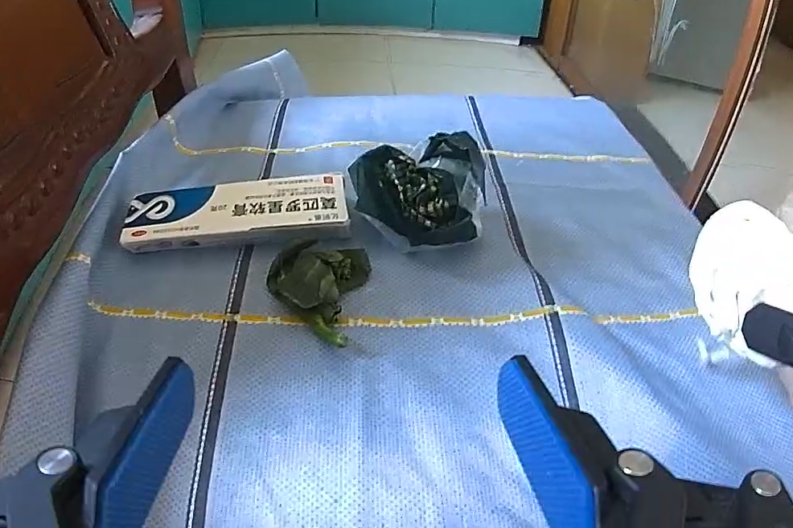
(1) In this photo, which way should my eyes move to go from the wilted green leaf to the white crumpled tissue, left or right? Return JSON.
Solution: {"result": "right"}
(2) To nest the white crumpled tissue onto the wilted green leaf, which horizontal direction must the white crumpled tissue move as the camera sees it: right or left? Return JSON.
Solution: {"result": "left"}
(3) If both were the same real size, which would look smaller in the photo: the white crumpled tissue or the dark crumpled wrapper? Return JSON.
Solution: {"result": "the dark crumpled wrapper"}
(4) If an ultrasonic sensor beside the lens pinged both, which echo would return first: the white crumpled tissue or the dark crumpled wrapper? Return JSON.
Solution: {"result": "the white crumpled tissue"}
